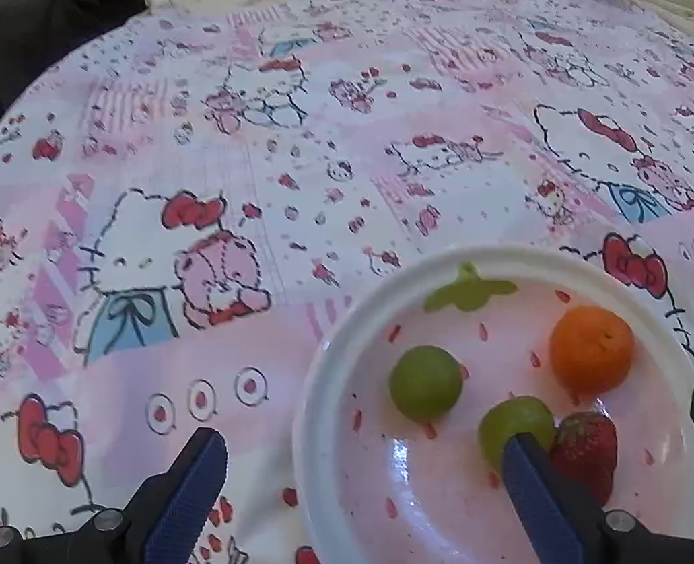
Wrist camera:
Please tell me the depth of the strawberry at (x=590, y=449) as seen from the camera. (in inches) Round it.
~5 in.
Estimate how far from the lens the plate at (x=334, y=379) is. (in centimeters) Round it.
~17 cm.
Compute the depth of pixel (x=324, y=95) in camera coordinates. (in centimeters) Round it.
~33 cm.
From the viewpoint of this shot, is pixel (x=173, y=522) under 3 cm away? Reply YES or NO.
NO.
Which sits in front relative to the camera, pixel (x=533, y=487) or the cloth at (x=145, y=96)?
Pixel (x=533, y=487).
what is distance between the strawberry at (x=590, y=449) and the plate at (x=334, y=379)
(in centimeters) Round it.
~11 cm.
